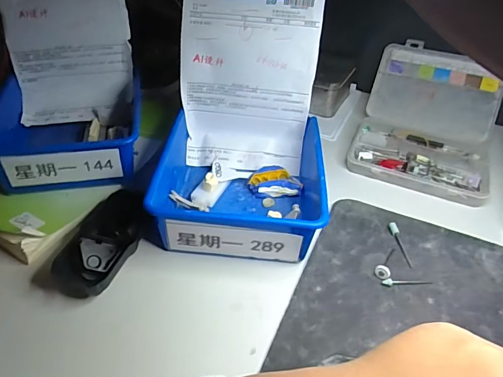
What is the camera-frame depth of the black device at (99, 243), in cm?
37.1
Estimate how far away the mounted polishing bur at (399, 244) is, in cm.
38.0
